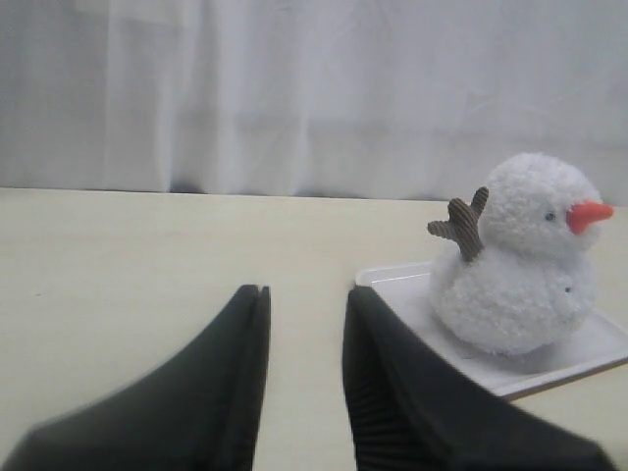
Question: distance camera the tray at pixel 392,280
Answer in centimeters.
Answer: Somewhere near 55.6 centimeters.

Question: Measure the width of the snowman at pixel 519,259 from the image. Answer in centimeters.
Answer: Probably around 17.1 centimeters.

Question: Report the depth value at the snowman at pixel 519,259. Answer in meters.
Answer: I'd estimate 0.401 meters.

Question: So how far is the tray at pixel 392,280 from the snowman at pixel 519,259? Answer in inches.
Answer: They're about 7.0 inches apart.

